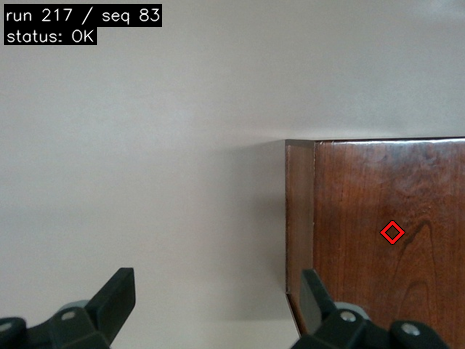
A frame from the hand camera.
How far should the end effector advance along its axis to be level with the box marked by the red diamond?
approximately 8.9 in
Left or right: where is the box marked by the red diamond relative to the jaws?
right
